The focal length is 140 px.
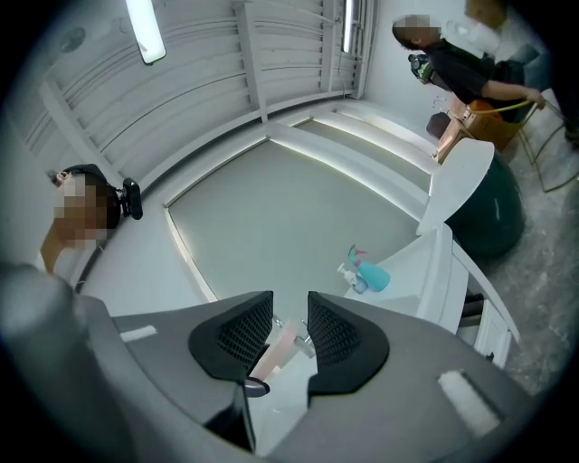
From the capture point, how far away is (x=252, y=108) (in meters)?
1.436

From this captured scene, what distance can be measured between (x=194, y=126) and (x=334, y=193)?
1659 mm

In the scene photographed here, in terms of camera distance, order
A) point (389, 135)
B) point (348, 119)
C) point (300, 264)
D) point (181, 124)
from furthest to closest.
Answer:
point (348, 119) > point (389, 135) > point (181, 124) > point (300, 264)

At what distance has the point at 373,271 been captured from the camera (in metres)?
0.468

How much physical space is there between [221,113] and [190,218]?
128.5 cm

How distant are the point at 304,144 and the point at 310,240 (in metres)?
1.110

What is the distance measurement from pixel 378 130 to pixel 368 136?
0.168 meters

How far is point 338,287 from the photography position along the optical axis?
2.614ft

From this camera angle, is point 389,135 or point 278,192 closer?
point 278,192

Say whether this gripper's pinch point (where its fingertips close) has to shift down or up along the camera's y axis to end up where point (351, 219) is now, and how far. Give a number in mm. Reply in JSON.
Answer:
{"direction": "up", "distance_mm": 132}

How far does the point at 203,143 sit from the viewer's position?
1183 millimetres

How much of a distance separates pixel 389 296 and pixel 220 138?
2091 mm

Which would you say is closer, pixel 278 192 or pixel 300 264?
pixel 300 264

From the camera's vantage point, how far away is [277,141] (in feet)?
5.218

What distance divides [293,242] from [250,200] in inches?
21.19

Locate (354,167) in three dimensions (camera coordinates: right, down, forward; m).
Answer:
(0.614, -0.591, 1.173)

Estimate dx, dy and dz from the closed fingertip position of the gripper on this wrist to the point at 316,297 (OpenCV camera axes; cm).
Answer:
(2.6, -0.4, -1.5)

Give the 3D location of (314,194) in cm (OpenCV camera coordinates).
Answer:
(21.0, -29.9, 115.5)

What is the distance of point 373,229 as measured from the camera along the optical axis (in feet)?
3.245

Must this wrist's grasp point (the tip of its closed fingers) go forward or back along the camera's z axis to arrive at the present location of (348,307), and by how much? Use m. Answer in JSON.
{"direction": "back", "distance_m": 0.035}

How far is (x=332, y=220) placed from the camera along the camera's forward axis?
1033mm

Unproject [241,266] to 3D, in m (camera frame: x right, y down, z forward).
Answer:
(-0.330, 0.250, 0.866)

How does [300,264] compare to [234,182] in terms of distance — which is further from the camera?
[234,182]

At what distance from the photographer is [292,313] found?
28.49 inches

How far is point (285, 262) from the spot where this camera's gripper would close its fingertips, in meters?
0.790

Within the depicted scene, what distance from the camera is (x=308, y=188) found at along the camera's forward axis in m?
1.192

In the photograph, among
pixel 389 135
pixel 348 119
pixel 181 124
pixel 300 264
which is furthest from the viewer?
pixel 348 119
